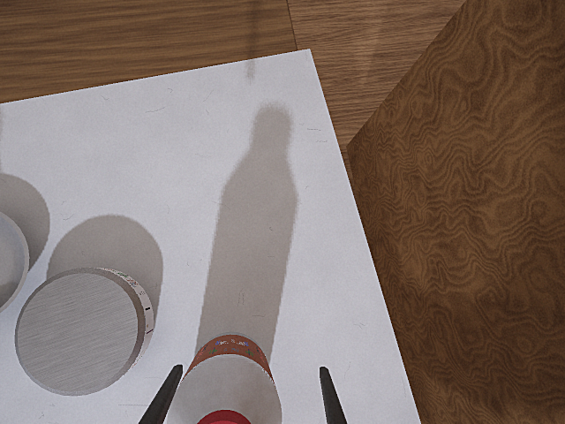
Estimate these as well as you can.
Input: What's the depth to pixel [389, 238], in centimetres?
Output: Approx. 96.6 cm.
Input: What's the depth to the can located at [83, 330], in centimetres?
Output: Approx. 25.1 cm.
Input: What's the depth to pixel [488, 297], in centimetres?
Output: Approx. 61.5 cm.
